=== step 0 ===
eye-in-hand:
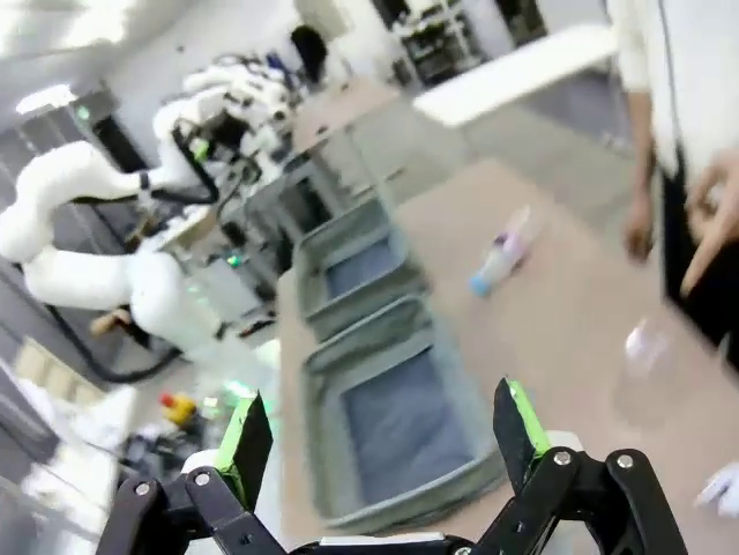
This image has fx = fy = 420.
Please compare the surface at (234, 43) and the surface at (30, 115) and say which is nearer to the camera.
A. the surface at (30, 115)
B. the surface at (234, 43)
A
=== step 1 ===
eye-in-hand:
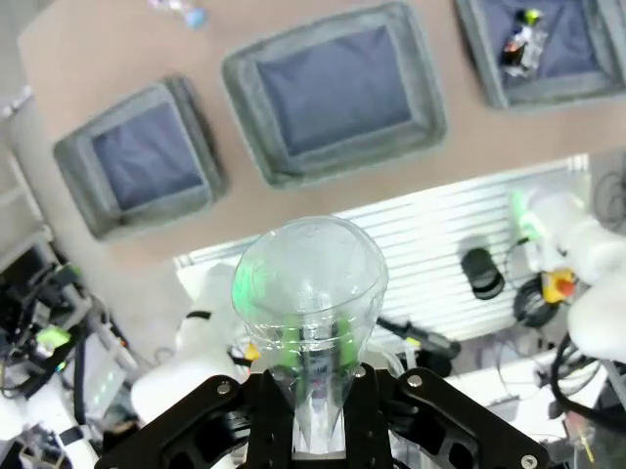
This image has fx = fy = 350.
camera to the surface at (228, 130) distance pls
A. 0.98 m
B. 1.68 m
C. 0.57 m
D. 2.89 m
C
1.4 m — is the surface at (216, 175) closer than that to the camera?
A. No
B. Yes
B
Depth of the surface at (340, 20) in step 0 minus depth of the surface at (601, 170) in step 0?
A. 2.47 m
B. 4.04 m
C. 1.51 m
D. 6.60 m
A
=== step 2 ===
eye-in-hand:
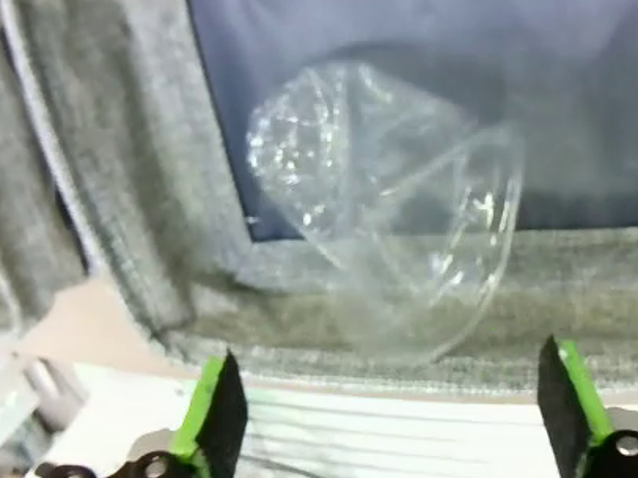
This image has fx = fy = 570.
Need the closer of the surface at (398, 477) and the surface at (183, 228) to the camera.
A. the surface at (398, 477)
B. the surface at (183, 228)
B
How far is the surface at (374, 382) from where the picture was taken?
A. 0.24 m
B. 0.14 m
A
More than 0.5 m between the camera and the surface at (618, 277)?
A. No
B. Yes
A
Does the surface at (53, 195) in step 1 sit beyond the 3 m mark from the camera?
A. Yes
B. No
B
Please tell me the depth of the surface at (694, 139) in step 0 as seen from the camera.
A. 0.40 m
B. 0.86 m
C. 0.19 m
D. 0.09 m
A
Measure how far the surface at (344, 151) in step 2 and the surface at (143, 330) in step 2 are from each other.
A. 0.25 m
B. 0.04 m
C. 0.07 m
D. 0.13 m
D
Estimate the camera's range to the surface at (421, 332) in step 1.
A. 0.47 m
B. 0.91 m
B
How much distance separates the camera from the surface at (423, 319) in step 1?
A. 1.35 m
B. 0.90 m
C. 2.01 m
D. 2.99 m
B
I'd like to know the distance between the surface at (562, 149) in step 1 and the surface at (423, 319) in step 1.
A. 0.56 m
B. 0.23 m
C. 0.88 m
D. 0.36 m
A
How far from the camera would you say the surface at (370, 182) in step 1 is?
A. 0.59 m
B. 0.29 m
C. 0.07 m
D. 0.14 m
A
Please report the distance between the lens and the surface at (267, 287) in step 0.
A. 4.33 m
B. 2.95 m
B
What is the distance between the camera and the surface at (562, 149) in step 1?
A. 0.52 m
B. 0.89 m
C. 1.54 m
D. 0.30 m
A
